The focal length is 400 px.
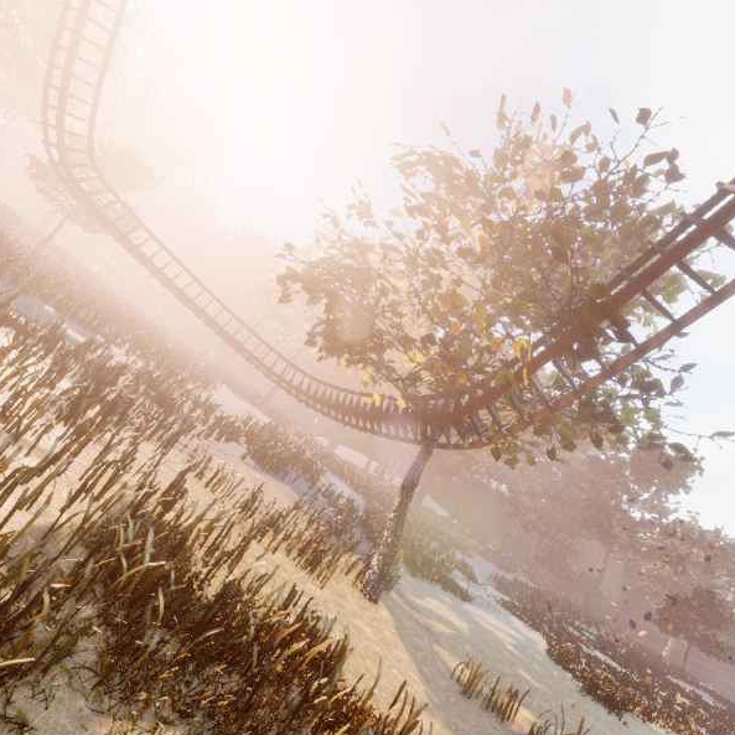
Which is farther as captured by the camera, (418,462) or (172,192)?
(172,192)

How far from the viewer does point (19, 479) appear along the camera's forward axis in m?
6.35

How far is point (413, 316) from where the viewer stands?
51.3ft

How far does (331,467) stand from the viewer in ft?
131

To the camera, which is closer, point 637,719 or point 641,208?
point 641,208

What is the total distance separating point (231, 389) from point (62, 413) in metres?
33.9

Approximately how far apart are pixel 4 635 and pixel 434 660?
12.9 metres

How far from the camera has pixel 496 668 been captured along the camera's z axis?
15654 millimetres

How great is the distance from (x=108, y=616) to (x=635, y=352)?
12.2 m

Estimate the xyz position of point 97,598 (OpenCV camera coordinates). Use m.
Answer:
(-3.84, 3.29, 5.64)

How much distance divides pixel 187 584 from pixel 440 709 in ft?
25.7

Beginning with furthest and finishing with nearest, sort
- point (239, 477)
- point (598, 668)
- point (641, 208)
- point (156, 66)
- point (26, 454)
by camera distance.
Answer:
point (156, 66), point (598, 668), point (239, 477), point (641, 208), point (26, 454)

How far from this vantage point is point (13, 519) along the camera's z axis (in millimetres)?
6434

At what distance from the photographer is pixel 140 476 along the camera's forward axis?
10749mm

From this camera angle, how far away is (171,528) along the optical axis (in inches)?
332

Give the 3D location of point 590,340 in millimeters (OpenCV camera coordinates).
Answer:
(5913, -706, 10429)

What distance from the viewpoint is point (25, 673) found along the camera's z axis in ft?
14.8

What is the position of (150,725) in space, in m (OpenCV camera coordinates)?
(-2.79, 4.63, 5.07)

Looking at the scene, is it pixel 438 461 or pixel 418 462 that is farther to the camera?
pixel 438 461

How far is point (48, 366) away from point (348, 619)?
1241 centimetres

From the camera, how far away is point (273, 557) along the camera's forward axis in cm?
1206

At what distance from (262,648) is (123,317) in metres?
30.1

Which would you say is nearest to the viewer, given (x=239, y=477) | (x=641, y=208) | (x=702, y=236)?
(x=702, y=236)
